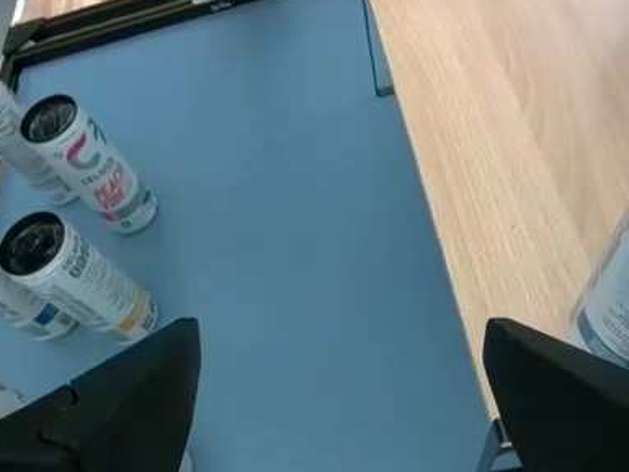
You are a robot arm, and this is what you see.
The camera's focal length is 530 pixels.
Q1. So how far away from us is point (56, 322) in this picture?
A1. 52.4 cm

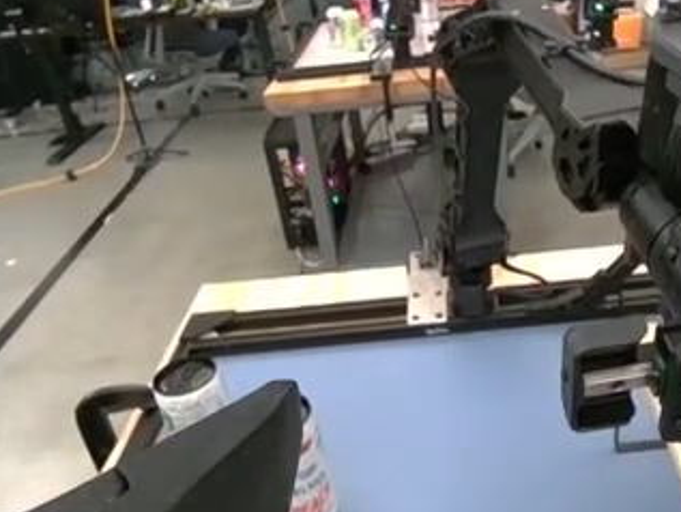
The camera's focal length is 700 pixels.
Q2. So how far away from us is point (460, 454) in this picture?
A2. 72.5 cm

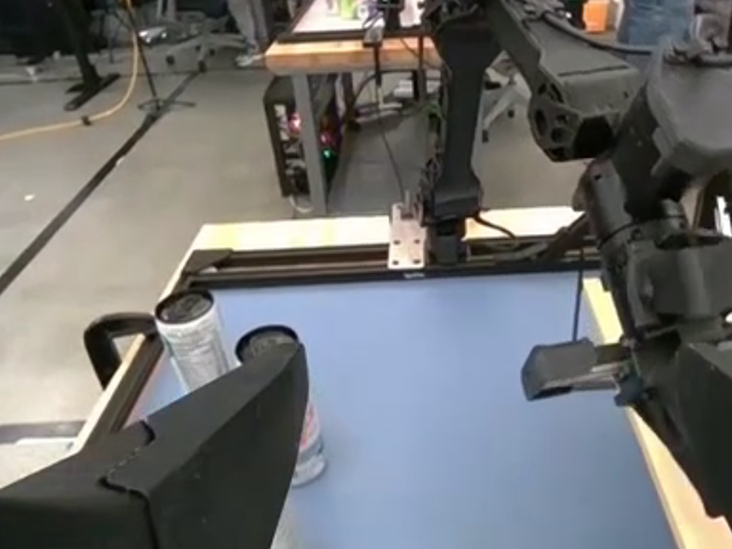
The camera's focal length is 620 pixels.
Q3. So how far away from us is point (229, 326) in this picture?
A3. 87.8 cm

